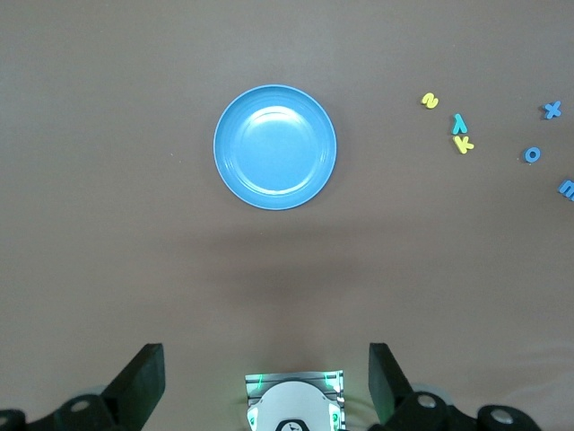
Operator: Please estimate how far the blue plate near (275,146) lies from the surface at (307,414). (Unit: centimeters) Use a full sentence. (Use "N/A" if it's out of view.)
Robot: The 3D distance between the blue plate near (275,146) and the surface at (307,414) comes to 47.8 cm.
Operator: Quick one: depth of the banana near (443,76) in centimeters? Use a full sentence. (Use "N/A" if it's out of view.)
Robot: N/A
